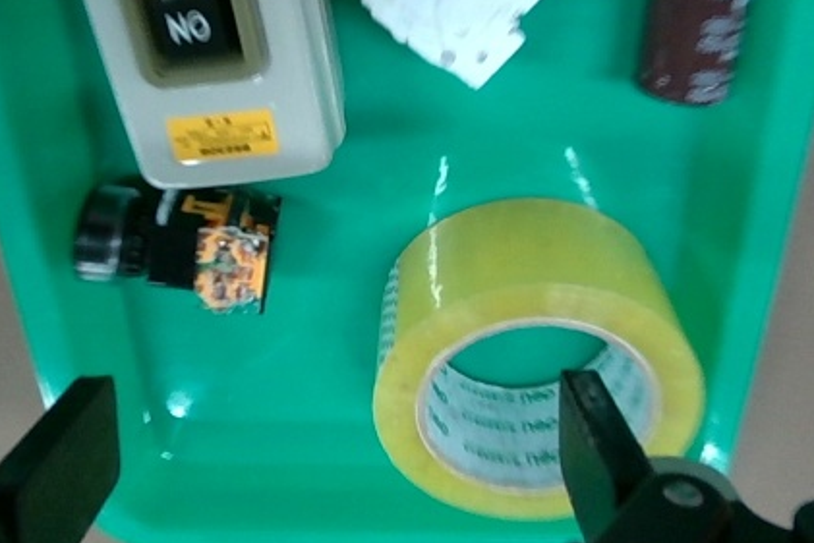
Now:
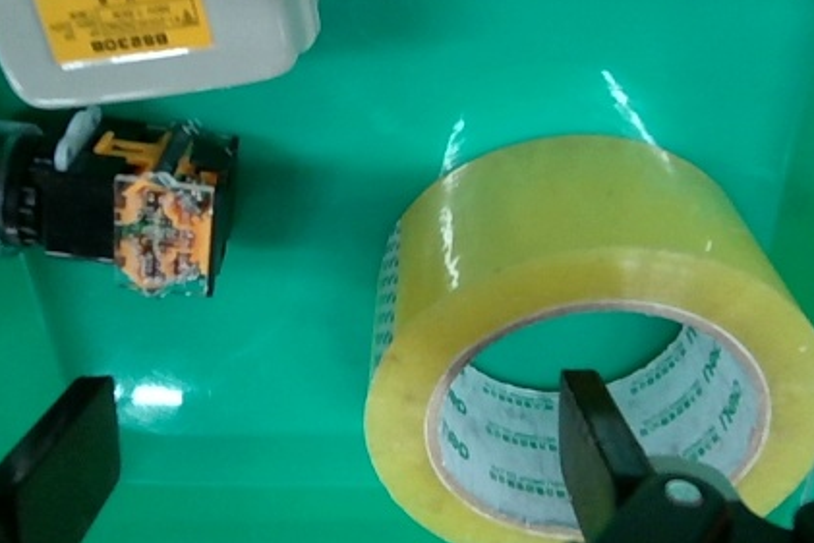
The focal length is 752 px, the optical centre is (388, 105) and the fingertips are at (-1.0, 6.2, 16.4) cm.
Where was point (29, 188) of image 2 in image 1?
[138, 236]
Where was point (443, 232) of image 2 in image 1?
[430, 268]
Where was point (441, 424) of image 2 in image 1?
[428, 407]
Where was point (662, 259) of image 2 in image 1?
[580, 291]
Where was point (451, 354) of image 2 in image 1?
[435, 356]
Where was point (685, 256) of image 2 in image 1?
[596, 289]
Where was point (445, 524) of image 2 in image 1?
[429, 481]
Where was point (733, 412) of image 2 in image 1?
[639, 401]
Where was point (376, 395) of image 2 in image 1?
[381, 385]
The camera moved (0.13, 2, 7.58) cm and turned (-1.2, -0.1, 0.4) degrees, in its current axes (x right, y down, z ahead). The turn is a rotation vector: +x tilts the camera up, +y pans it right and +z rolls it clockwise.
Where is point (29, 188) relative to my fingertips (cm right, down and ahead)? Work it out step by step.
In image 1: (138, 236)
Lens distortion: small
With the camera's turn undone = (138, 236) rotated by (1.2, 0.1, -0.4) degrees = (141, 221)
Parallax in x = 141 - 29 = 112 px
Pixels from centre = 141 - 388 = -247 px
Depth = (focal length * move right - pixels from centre * move ahead) / parallax = (752 * 0.13 - (-247) * 7.58) / 112 = (97.76 - (-1872.26)) / 112 = 1970.02 / 112 = 17.6 cm
Right of the camera = (x - centre x) * depth / focal length = (29 - 388) * 17.6 / 752 = -8.4 cm
Down from the camera = (y - centre y) * depth / focal length = (188 - 105) * 17.6 / 752 = 1.9 cm
Offset = (right, down, depth) - fingertips = (-8.4, 1.9, 17.6) - (-1.0, 6.2, 16.4) = (-7.4, -4.3, 1.2) cm
Between the fingers? no
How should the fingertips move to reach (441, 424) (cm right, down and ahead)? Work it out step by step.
In image 1: (428, 407)
Lens distortion: small
With the camera's turn undone = (428, 407) rotated by (1.2, 0.1, -0.4) degrees = (431, 389)
Parallax in y = 389 - 424 = -35 px
Pixels from centre = 389 - 105 = 284 px
Depth = (focal length * move down - pixels from centre * move ahead) / parallax = (752 * 2 - 284 * 7.58) / (-35) = (1504 - 2152.72) / (-35) = -648.72 / (-35) = 18.5 cm
Right of the camera = (x - centre x) * depth / focal length = (441 - 388) * 18.5 / 752 = 1.3 cm
Down from the camera = (y - centre y) * depth / focal length = (424 - 105) * 18.5 / 752 = 7.8 cm
Offset = (right, down, depth) - fingertips = (1.3, 7.8, 18.5) - (-1.0, 6.2, 16.4) = (2.3, 1.6, 2.1) cm
Between the fingers? no
